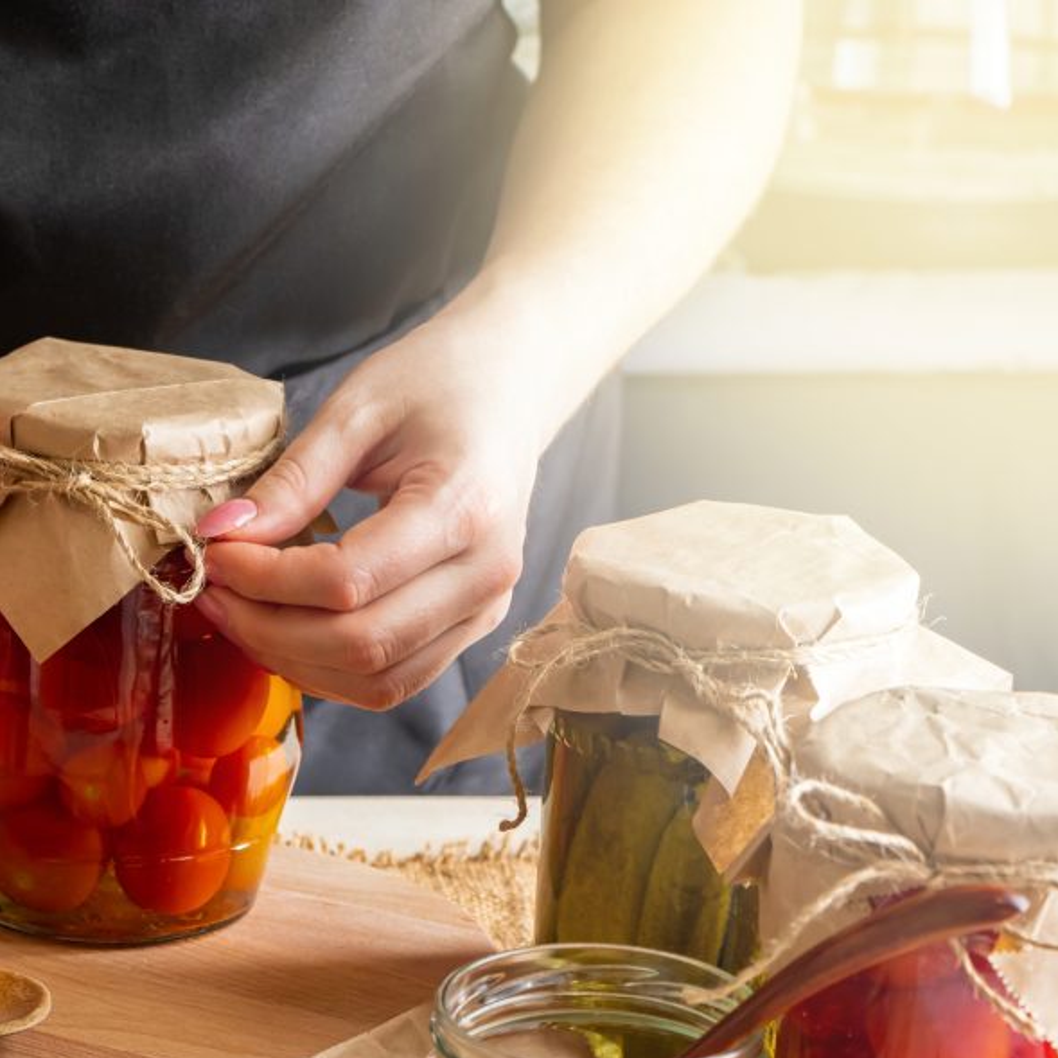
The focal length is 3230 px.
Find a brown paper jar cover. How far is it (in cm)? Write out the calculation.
Location: (719, 613)
Endpoints: (433, 751), (918, 602)
Apparent span = √((918 − 433)² + (751 − 602)²) = 507 px
Actual span ≈ 12.4 cm
Depth = focal length × actual span ÷ apparent span = 3230 × 12.4 ÷ 507 = 79.0 cm
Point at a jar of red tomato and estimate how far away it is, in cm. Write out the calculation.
Location: (97, 643)
Endpoints: (76, 347), (115, 936)
Apparent span = √((115 − 76)² + (936 − 347)²) = 590 px
Actual span ≈ 15.6 cm
Depth = focal length × actual span ÷ apparent span = 3230 × 15.6 ÷ 590 = 85.4 cm
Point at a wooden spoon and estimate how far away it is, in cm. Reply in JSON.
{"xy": [753, 1015], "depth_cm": 71.0}
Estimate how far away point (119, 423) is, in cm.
81.0
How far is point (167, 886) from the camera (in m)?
0.869
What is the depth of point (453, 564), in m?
0.836
